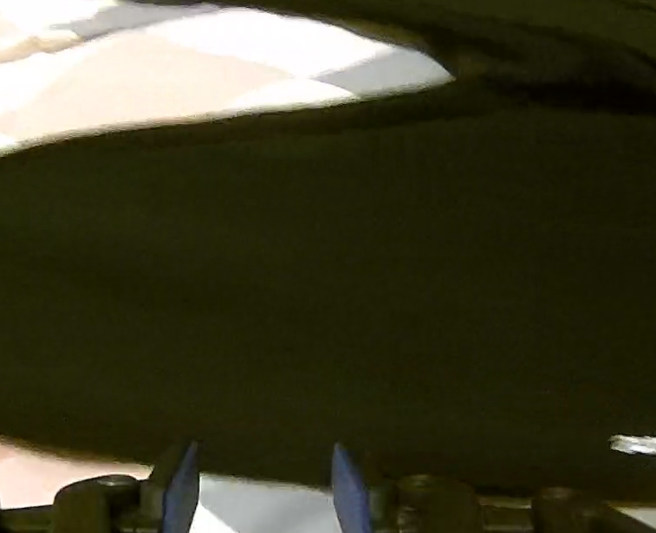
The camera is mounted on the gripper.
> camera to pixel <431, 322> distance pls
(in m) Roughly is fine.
Approximately 0.28 m.
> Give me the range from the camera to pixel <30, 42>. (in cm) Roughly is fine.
Approximately 45 cm.
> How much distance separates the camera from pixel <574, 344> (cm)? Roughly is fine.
Approximately 27 cm.
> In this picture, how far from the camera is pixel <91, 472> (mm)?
Approximately 267 mm.
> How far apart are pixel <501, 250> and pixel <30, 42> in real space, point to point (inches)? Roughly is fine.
Approximately 15 in.
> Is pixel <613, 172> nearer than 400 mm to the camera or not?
Yes.
